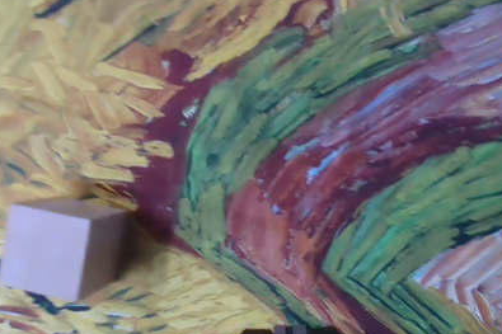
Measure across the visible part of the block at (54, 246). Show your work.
True size ≈ 7.9 cm
Opposite edges: (6, 238), (118, 257)
Apparent size = √((118 - 6)² + (257 - 238)²) = 114 px
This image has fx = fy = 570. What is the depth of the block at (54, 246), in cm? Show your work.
Distance = focal length × true size / apparent size = 570 × 7.9 / 114 = 39.5 cm
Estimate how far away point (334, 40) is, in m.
0.425
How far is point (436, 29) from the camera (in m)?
0.417
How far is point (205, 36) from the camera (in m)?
0.436
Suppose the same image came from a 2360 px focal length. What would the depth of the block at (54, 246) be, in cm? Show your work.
Distance = focal length × true size / apparent size = 2360 × 7.9 / 114 = 163.5 cm
